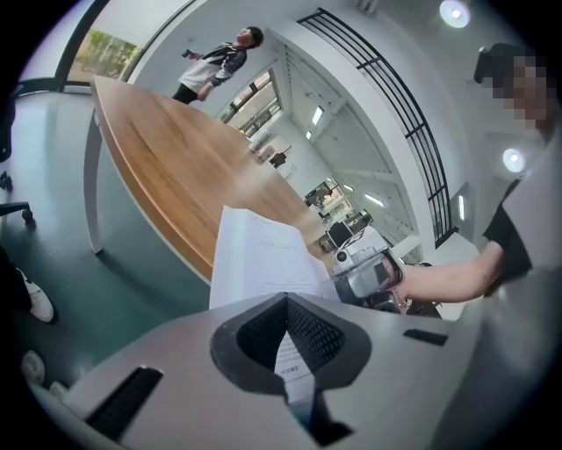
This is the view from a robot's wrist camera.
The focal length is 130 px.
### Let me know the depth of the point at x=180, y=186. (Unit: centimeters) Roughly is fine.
approximately 15 cm

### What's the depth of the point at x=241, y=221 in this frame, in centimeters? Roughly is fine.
approximately 20 cm

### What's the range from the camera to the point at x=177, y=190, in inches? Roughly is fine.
approximately 6 in

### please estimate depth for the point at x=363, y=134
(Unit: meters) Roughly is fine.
approximately 2.38 m

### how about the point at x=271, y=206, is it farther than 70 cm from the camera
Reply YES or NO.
NO

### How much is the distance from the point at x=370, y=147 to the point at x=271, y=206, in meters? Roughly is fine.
approximately 3.42 m

